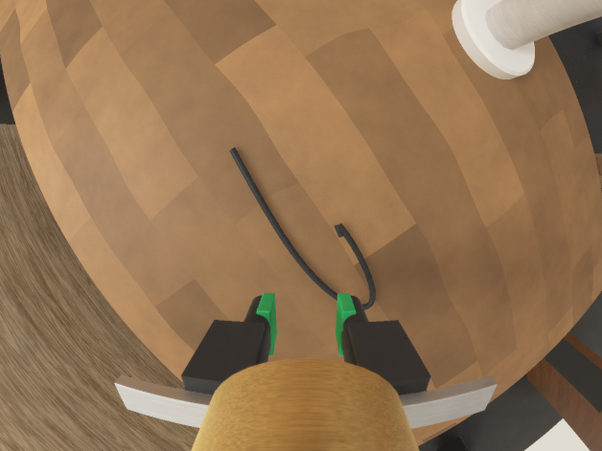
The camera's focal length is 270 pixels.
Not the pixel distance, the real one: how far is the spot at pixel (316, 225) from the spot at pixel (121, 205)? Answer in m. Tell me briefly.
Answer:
Somewhere around 0.165m.
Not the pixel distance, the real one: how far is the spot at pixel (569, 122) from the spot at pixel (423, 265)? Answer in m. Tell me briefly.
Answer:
Somewhere around 0.248m.
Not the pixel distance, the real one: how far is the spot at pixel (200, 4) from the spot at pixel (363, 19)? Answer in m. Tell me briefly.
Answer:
Somewhere around 0.132m.
